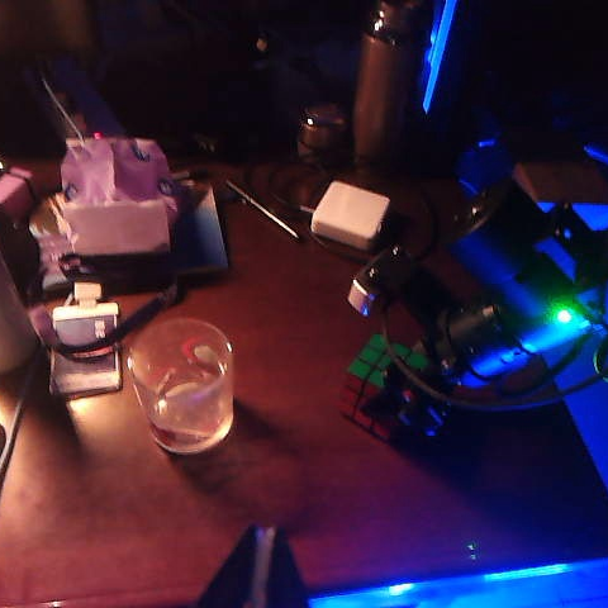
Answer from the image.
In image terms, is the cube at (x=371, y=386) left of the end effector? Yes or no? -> no
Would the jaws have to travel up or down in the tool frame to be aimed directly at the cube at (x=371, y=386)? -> down
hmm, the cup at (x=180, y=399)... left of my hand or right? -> left
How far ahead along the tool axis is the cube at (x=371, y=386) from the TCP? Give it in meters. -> 0.324
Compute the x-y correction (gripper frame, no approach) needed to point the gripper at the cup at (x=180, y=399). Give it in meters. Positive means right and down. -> [-0.101, 0.199]
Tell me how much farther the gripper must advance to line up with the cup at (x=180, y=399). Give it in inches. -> 11.3
